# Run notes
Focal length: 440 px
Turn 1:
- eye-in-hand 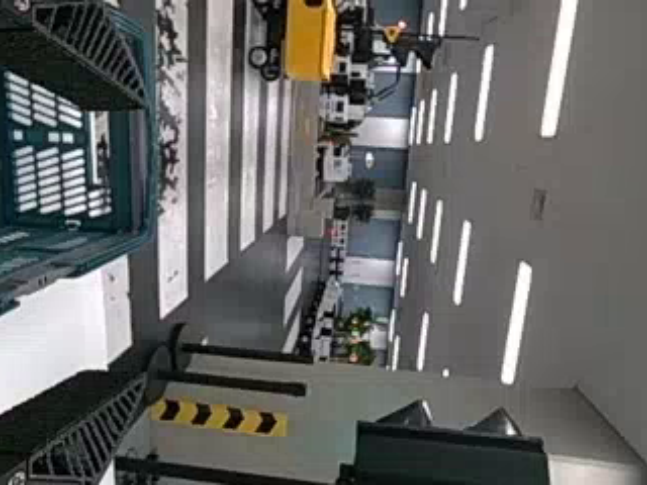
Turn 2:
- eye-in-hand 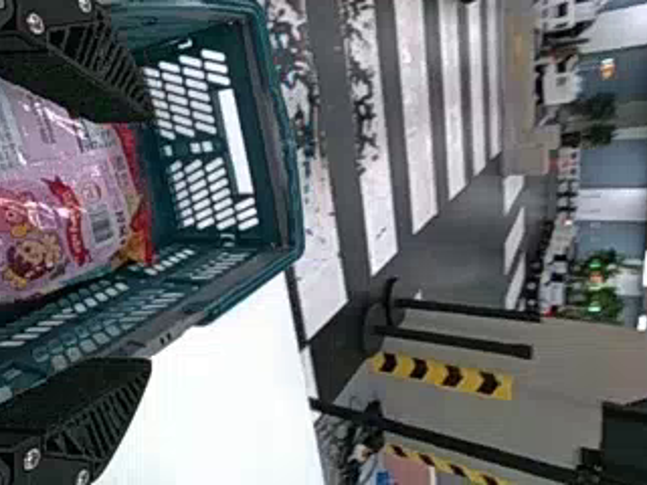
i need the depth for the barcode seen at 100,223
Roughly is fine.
~0.3 m
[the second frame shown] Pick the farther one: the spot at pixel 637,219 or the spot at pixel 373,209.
the spot at pixel 637,219
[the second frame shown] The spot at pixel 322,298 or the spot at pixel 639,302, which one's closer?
the spot at pixel 322,298
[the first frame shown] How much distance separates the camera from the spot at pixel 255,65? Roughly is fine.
~3.8 m
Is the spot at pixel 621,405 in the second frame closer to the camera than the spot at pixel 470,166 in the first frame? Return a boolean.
true
